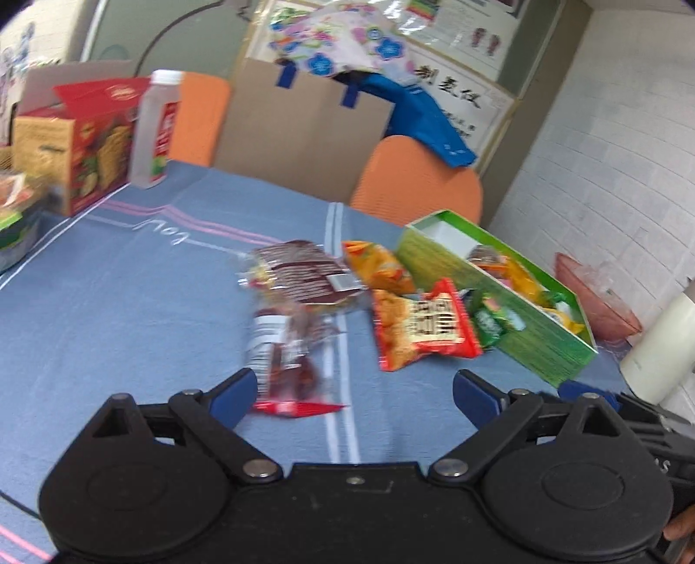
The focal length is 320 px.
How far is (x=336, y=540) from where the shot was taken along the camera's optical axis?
42 millimetres

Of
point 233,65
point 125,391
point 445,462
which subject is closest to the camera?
point 445,462

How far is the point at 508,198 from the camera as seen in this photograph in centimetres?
112.1

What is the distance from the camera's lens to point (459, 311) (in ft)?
0.981

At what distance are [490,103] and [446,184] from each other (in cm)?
47.4

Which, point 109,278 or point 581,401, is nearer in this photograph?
point 581,401

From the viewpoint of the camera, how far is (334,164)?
0.814 m

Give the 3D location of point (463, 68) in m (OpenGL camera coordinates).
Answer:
(0.361, 0.776, -0.850)

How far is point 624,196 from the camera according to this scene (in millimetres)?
609

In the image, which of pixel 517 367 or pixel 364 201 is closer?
pixel 517 367

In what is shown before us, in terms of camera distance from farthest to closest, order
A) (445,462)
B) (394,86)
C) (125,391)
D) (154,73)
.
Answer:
(394,86) > (154,73) > (125,391) > (445,462)

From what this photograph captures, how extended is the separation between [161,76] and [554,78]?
1.262 metres

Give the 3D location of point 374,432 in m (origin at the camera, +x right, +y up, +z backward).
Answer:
(0.012, -0.091, -0.204)

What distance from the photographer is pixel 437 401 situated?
250 mm

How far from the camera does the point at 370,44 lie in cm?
72.9

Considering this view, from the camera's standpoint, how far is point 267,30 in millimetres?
708

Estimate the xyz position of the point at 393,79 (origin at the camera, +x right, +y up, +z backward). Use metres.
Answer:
(0.105, 0.619, -0.765)

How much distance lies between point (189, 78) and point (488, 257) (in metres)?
0.901

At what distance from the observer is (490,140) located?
1.025 metres

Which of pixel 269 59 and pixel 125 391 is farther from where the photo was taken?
pixel 269 59

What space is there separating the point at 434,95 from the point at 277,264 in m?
0.983

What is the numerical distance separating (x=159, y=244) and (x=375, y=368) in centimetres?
23.3
